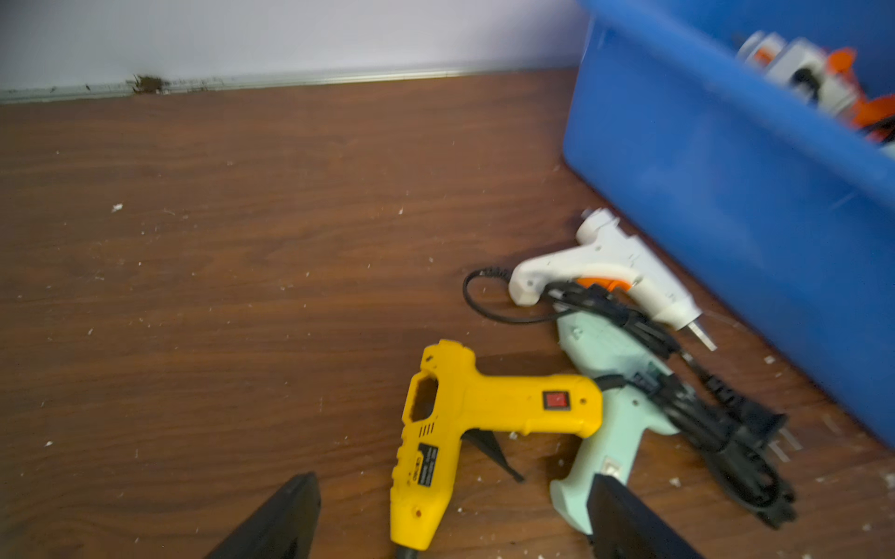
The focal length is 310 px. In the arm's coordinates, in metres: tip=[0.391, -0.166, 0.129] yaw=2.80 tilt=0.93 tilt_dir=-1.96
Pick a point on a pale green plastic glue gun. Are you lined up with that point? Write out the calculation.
Pale green plastic glue gun: at (593, 353)
Where the gripper would land if it went straight down: (439, 474)
Error right in the picture ~ 0.099 m
Error up in the picture ~ 0.064 m
Picture right, in the arm's axes = (cos(yaw), sin(yaw)) = (cos(2.80), sin(2.80)) = (-0.942, 0.335)
Picture up, in the arm's axes = (-sin(yaw), cos(yaw)) = (-0.335, -0.942)
Move = error right * picture right + error up * picture up = 0.099 * (-0.942, 0.335) + 0.064 * (-0.335, -0.942) = (-0.115, -0.027) m
New position = tip + move = (0.391, -0.166) + (-0.115, -0.027) = (0.276, -0.193) m
Length of the move = sqrt((-0.115)**2 + (-0.027)**2) = 0.118 m
Lined up (within 0.02 m)? 0.118 >= 0.02, so no
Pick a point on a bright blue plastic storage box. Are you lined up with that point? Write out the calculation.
Bright blue plastic storage box: at (727, 193)
Where the gripper would land if it went straight down: (439, 474)
Error right in the picture ~ 0.172 m
Error up in the picture ~ 0.143 m
Picture right, in the arm's axes = (cos(yaw), sin(yaw)) = (cos(2.80), sin(2.80)) = (-0.942, 0.335)
Picture up, in the arm's axes = (-sin(yaw), cos(yaw)) = (-0.335, -0.942)
Move = error right * picture right + error up * picture up = 0.172 * (-0.942, 0.335) + 0.143 * (-0.335, -0.942) = (-0.210, -0.077) m
New position = tip + move = (0.391, -0.166) + (-0.210, -0.077) = (0.181, -0.243) m
Length of the move = sqrt((-0.210)**2 + (-0.077)**2) = 0.224 m
Lined up (within 0.02 m)? 0.224 >= 0.02, so no
